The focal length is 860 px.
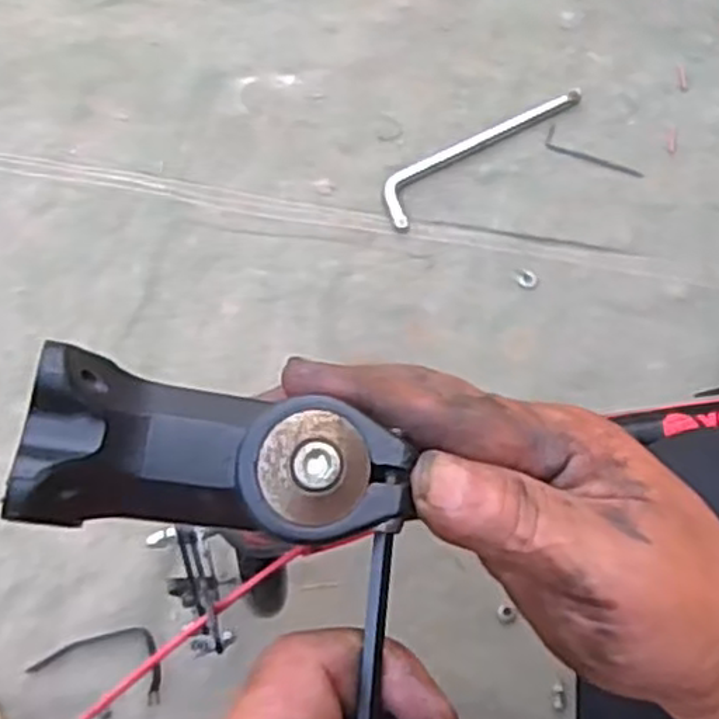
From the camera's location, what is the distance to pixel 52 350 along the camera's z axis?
0.203 metres

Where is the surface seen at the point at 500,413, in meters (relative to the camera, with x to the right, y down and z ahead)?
(0.040, 0.015, 0.240)

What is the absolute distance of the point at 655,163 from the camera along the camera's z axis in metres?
0.878

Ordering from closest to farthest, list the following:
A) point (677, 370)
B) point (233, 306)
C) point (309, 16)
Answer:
point (677, 370)
point (233, 306)
point (309, 16)

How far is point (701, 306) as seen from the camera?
2.682 ft

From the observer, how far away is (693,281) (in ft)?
2.738

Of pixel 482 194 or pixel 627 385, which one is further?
pixel 482 194

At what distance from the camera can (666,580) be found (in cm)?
22.1

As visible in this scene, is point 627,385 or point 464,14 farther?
point 464,14

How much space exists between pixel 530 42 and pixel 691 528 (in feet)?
2.693

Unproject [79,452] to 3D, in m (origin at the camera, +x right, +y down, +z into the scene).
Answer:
(-0.062, 0.020, 0.204)

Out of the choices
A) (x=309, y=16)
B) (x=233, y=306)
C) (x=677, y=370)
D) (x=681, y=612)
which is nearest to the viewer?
(x=681, y=612)

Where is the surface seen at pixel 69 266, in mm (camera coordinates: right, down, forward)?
(-292, -97, 906)

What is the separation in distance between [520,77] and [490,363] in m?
0.335

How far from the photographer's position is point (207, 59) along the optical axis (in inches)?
37.97

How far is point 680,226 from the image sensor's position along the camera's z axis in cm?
85.6

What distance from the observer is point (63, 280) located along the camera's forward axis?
900mm

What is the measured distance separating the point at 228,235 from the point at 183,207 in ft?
0.189

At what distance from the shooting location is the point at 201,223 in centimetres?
92.2

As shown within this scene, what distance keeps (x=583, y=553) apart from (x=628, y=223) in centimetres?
71.0

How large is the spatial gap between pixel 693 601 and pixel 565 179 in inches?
28.71

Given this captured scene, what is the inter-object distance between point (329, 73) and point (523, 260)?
1.016 ft

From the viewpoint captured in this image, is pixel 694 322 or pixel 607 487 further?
pixel 694 322
